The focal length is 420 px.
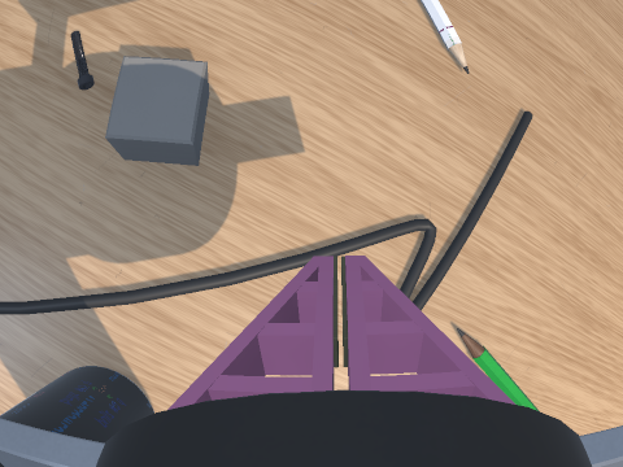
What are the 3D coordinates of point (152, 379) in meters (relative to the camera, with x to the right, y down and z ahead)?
(-0.069, 0.063, 0.165)

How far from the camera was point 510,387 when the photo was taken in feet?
0.622

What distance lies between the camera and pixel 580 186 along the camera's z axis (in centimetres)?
22.1

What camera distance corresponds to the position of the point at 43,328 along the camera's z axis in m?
0.157

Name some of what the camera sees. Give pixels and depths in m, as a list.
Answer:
- cube (160, 110): 0.143 m
- pencil (496, 371): 0.188 m
- bolt (81, 62): 0.164 m

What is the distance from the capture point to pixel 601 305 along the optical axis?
217mm

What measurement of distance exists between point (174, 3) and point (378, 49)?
0.107 meters

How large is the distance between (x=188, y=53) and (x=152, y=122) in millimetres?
59

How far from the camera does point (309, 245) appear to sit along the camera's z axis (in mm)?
184

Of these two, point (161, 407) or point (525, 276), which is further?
point (525, 276)

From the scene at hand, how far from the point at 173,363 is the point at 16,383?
3.12 inches

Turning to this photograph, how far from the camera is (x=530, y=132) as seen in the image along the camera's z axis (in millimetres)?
215

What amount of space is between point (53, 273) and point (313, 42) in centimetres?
16.3

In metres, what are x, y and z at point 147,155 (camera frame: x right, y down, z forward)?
(-0.067, -0.032, 0.161)

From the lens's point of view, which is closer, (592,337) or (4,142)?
(4,142)

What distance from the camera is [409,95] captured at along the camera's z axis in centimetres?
20.1

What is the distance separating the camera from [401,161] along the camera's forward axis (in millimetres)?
197
